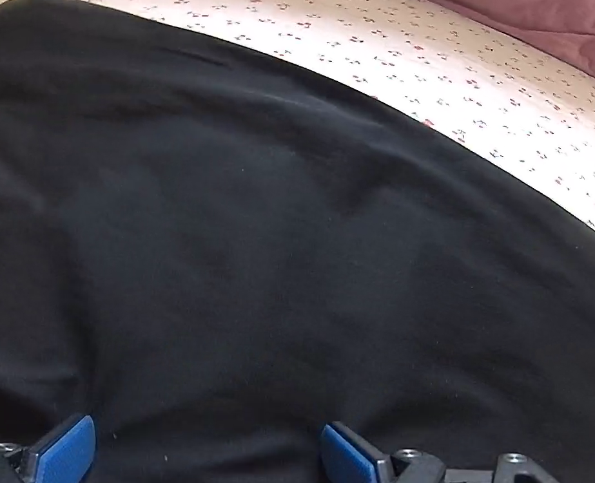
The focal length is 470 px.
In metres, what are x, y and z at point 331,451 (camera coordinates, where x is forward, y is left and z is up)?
(0.121, -0.010, -0.055)

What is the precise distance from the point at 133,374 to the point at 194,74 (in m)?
0.198

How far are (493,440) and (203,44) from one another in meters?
0.287

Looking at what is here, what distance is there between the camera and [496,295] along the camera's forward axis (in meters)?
0.216

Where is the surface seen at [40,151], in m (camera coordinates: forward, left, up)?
(0.213, 0.121, 0.048)

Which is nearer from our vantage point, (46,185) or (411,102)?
(46,185)

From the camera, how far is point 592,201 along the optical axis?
12.94 inches

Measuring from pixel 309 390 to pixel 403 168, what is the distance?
14.7 centimetres

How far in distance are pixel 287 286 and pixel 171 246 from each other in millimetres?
48

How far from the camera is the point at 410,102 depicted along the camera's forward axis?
13.29 inches

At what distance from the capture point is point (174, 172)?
21.9 cm

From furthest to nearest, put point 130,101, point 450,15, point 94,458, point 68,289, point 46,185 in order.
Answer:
point 450,15 > point 130,101 > point 46,185 > point 68,289 > point 94,458

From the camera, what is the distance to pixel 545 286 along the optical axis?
231 millimetres

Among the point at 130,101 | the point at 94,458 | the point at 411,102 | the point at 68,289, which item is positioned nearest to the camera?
the point at 94,458

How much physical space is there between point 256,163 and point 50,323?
12.4 cm

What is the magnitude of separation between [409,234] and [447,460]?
0.349 ft

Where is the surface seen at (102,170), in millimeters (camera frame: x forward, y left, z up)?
(211, 87, 35)

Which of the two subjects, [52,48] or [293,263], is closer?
[293,263]

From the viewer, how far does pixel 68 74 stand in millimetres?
262

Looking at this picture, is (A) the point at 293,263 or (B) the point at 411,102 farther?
(B) the point at 411,102

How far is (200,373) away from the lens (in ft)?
0.512

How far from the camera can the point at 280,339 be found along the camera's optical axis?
172 mm

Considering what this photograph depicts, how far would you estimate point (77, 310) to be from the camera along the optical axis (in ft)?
0.531
